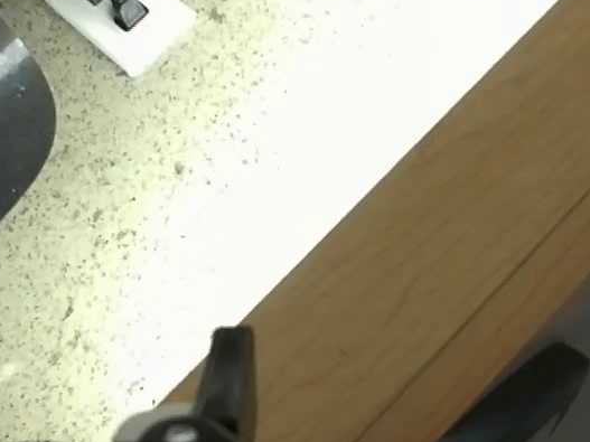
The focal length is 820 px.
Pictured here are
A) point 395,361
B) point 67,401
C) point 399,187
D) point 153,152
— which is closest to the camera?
point 395,361

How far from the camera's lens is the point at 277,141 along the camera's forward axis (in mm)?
593

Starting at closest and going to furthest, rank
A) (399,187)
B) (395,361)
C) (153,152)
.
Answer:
(395,361) < (399,187) < (153,152)

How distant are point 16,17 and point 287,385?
542 mm

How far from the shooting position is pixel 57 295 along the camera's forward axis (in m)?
0.57

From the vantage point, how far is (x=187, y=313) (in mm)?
552

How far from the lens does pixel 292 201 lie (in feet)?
1.88

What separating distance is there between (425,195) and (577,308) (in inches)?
2.58

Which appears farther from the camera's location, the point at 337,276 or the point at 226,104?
the point at 226,104

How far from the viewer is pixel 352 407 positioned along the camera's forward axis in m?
0.23

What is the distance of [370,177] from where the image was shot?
1.870 ft

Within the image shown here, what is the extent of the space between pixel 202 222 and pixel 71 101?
0.15 metres

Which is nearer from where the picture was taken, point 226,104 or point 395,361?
point 395,361

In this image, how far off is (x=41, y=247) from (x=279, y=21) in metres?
0.24

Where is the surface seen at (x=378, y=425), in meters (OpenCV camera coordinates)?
(0.024, 0.057, 0.226)

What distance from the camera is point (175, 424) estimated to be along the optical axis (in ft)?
0.38

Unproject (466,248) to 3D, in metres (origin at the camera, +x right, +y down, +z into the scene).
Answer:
(0.051, 0.008, 0.241)

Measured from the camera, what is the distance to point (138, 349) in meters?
0.55

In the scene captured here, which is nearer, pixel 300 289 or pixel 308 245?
pixel 300 289

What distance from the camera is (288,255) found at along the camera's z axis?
55.7 centimetres

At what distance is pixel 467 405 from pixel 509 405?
0.04 meters

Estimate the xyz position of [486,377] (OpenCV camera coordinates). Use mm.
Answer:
(54, 44, 225)

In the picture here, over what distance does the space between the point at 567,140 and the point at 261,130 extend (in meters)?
0.37
